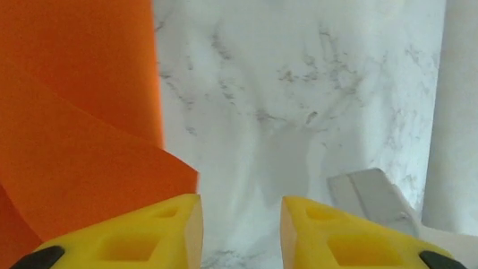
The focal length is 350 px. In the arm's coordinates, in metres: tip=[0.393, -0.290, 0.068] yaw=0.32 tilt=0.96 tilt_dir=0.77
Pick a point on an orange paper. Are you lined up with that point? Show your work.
Orange paper: at (59, 154)
Where the gripper would land if lowered vertically: (135, 174)
Error right in the picture ≈ -0.024 m
Error up in the picture ≈ 0.012 m
Picture right, in the arm's axes = (cos(yaw), sin(yaw)) = (cos(0.32), sin(0.32)) = (0.949, 0.315)
Picture up, in the arm's axes = (-sin(yaw), cos(yaw)) = (-0.315, 0.949)
Move = error right × picture right + error up × picture up = -0.024 × (0.949, 0.315) + 0.012 × (-0.315, 0.949) = (-0.027, 0.004) m
New position = tip + move = (0.393, -0.290) + (-0.027, 0.004) = (0.366, -0.286) m
Length of the move = √((-0.027)² + 0.004²) = 0.027 m
Lined up (within 0.02 m)? 0.027 ≥ 0.02, so no
